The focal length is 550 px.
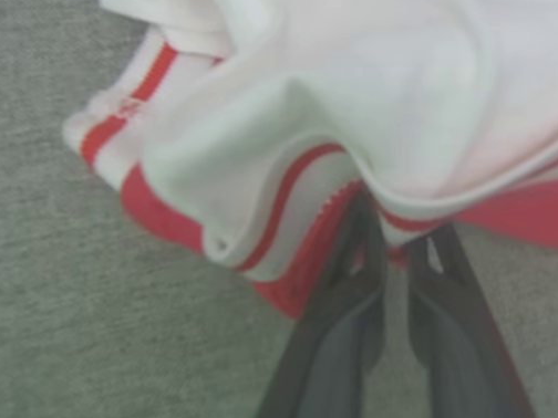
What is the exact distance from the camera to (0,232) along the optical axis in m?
0.12

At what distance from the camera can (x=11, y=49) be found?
130 millimetres

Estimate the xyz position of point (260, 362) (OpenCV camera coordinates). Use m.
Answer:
(-0.003, 0.031, 0.119)

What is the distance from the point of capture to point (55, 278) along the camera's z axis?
12.2 cm

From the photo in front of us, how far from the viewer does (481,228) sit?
121 mm

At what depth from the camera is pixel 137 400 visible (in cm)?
11.9

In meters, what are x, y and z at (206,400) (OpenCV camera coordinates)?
(-0.014, 0.038, 0.119)

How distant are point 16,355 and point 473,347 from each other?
9.1 centimetres

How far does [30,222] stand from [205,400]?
5.0 cm

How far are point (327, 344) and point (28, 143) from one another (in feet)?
0.28

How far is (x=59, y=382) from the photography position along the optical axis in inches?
4.71

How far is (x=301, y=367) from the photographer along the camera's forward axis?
2.77 inches

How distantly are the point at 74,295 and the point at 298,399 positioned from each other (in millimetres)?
69

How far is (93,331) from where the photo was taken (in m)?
0.12

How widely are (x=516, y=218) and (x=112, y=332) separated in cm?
9.0

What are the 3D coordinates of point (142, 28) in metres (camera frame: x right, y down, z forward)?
(-0.030, -0.041, 0.130)

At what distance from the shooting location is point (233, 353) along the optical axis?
11.9 cm
